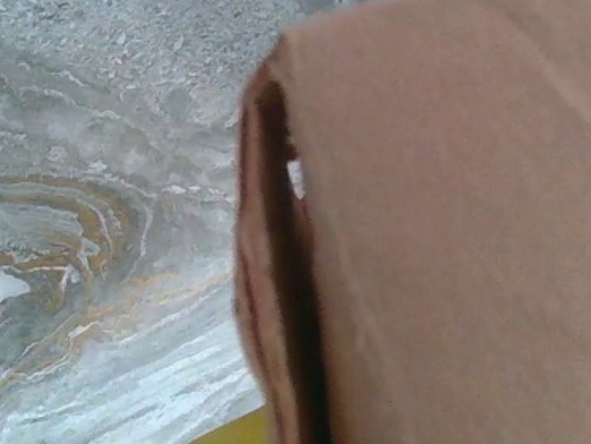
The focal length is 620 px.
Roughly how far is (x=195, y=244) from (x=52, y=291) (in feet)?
0.194

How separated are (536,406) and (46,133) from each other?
0.697 feet

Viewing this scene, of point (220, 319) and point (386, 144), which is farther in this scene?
point (220, 319)

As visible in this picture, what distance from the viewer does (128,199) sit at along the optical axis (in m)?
0.250

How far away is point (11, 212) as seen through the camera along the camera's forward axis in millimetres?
226

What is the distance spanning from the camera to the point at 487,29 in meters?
0.059

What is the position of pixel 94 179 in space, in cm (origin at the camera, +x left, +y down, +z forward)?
(7.6, -1.6, 24.0)

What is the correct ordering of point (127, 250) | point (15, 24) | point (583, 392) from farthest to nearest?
1. point (127, 250)
2. point (15, 24)
3. point (583, 392)

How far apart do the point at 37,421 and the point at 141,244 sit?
0.077m

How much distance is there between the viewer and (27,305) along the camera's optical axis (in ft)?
0.777

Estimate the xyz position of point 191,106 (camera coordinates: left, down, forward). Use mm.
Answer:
(42, -47, 256)

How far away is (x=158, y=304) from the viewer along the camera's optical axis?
267 millimetres

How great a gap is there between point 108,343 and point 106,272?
30 millimetres

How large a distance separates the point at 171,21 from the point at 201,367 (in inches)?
5.91

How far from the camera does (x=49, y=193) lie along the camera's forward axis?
0.762 feet

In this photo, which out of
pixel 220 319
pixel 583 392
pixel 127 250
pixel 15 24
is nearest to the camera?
pixel 583 392

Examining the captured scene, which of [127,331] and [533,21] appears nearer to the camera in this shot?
[533,21]

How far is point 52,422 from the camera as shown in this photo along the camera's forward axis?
252mm

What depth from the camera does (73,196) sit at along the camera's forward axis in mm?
237

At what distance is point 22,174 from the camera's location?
0.740 feet

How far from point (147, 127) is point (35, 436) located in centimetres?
12.7

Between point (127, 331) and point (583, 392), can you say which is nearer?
point (583, 392)

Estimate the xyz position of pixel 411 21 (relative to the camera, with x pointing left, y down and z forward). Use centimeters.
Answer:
(-1.2, -2.0, 6.1)
